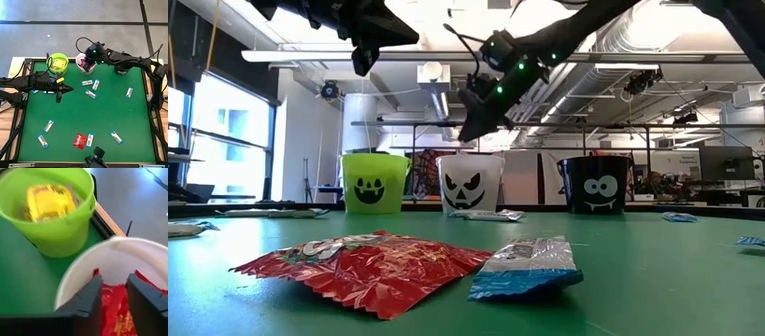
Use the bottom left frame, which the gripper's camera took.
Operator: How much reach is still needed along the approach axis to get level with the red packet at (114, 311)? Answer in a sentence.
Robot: The axial distance from the jaws to the red packet at (114, 311) is 0.9 inches.
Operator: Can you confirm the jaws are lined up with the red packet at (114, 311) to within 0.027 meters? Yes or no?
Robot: No
